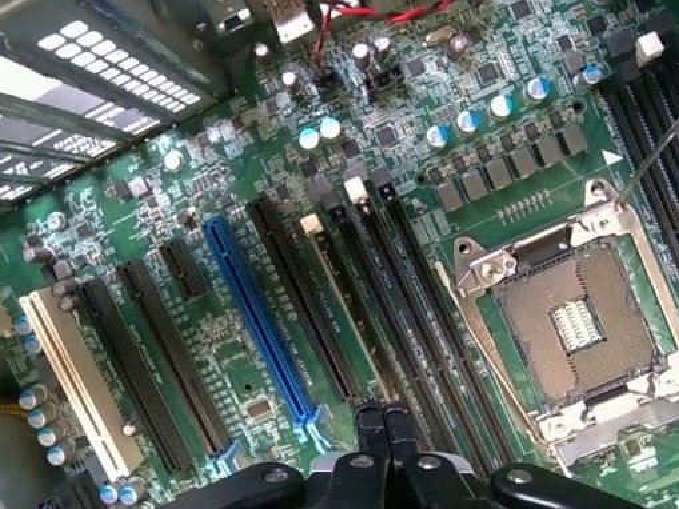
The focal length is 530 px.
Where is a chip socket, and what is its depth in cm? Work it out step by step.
Location: (583, 339)
Edge pixels: (549, 262), (606, 389)
Size in the image = √((606 - 549)² + (389 - 262)²) = 139 px
Real size ≈ 5.7 cm
Depth = focal length · real size / size in the image = 530 · 5.7 / 139 = 21.7 cm
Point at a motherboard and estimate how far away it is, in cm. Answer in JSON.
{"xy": [392, 224], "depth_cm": 21.2}
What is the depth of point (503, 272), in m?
0.20
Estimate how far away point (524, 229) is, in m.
0.21
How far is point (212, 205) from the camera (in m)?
0.22
